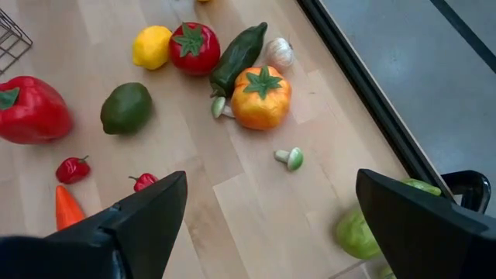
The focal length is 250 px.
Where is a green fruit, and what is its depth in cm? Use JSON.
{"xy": [126, 108], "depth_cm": 32.1}
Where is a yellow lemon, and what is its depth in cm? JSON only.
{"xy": [150, 45], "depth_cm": 34.9}
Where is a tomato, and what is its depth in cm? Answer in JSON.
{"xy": [194, 45], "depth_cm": 33.0}
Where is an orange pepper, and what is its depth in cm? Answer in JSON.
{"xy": [260, 101], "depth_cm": 29.9}
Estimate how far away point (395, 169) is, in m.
0.334
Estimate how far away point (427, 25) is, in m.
1.422
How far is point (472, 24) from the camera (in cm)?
140.0
